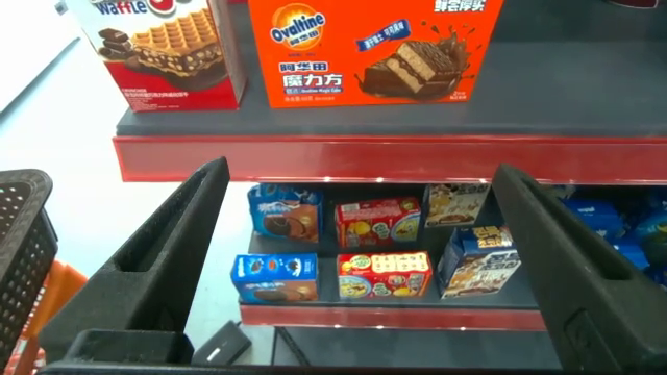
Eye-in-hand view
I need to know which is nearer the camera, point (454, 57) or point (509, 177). Point (509, 177).
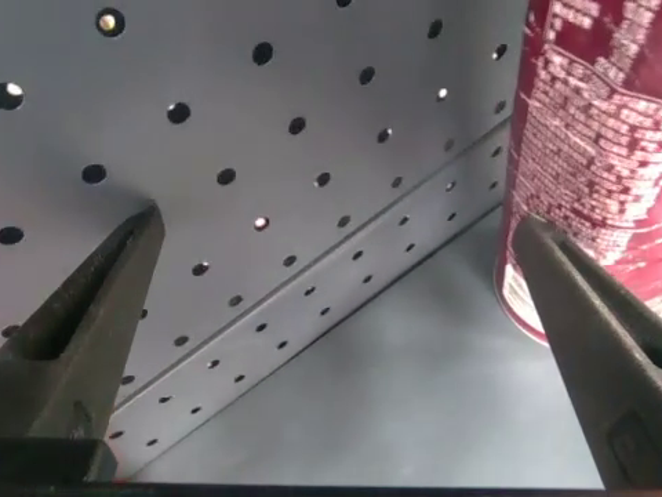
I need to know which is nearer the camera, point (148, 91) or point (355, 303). Point (148, 91).
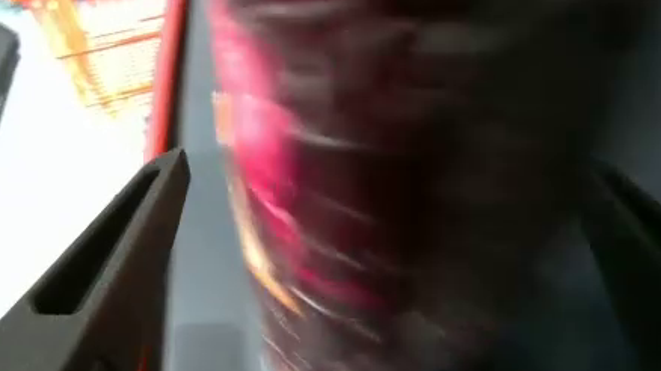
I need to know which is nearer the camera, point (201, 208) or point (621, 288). Point (621, 288).
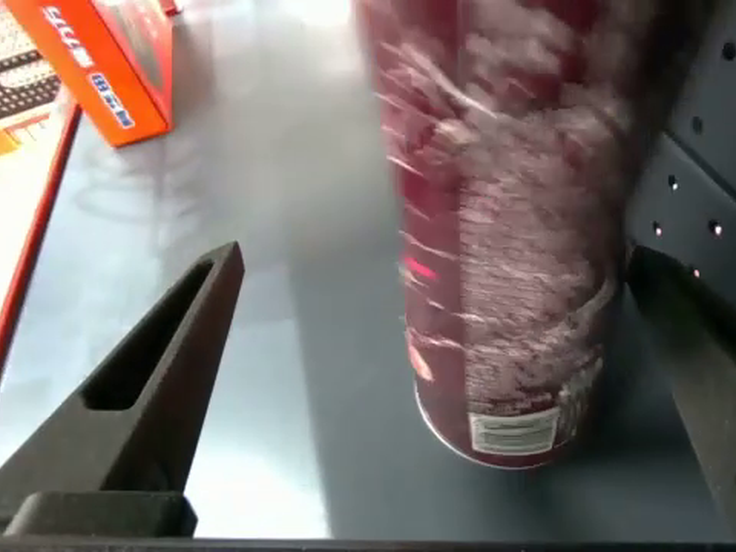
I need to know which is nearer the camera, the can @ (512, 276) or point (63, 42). The can @ (512, 276).
